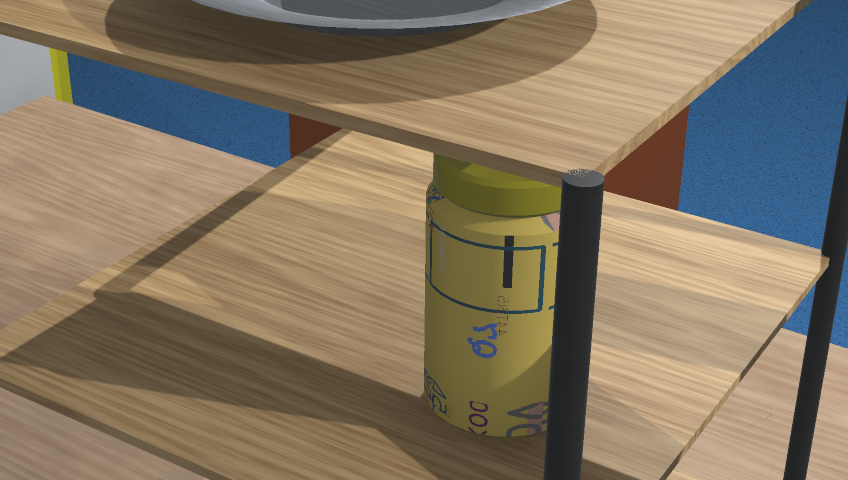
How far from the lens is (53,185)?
1.149 meters

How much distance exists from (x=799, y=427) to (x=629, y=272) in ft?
0.485

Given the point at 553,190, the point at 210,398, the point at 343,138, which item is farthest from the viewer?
the point at 343,138

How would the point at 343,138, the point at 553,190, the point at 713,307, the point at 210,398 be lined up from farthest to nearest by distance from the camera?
1. the point at 343,138
2. the point at 713,307
3. the point at 210,398
4. the point at 553,190

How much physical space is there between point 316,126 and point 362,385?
126.7cm

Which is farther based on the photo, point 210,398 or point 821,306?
point 821,306

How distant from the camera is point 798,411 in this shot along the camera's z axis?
74.6 centimetres

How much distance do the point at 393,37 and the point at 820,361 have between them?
13.73 inches

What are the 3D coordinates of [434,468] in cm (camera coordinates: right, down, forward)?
(0.4, 9.0, 54.6)

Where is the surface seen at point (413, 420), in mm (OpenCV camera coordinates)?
(-4, 75, 574)

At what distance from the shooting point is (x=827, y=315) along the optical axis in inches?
28.11

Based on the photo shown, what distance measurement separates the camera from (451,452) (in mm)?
555

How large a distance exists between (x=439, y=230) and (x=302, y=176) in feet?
0.854

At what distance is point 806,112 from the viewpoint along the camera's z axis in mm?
3686

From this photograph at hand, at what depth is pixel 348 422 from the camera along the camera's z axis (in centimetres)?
57.2

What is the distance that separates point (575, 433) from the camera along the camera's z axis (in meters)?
0.430

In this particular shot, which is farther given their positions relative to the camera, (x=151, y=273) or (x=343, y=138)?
(x=343, y=138)

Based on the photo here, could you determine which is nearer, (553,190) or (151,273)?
(553,190)

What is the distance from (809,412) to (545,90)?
0.365 metres

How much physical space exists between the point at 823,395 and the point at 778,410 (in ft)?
0.121

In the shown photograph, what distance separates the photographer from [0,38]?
1.252m

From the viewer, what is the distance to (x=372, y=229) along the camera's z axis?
0.721 m

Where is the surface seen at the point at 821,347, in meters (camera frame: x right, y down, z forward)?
(0.207, 0.056, 0.723)
